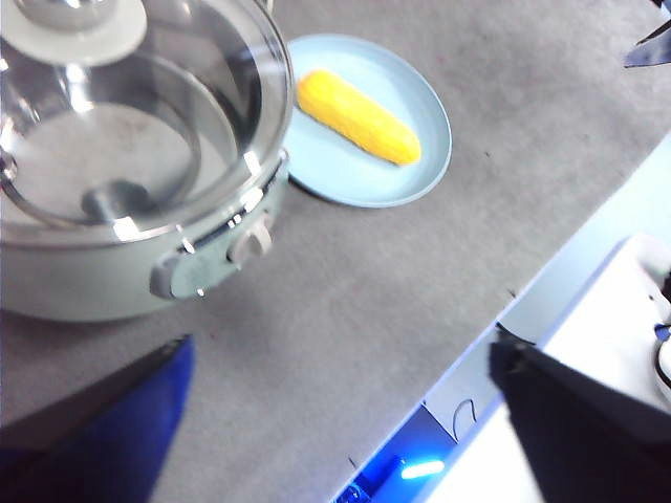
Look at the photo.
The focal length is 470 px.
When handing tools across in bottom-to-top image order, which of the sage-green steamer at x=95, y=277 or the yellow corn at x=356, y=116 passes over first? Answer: the sage-green steamer
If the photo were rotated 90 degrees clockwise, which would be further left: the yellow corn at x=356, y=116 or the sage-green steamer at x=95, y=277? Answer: the sage-green steamer
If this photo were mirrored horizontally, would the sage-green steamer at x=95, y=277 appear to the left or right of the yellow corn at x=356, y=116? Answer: right
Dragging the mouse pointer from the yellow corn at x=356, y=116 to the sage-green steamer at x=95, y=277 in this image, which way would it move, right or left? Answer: left
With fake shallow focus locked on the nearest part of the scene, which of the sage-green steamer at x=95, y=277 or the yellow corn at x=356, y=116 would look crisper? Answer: the sage-green steamer
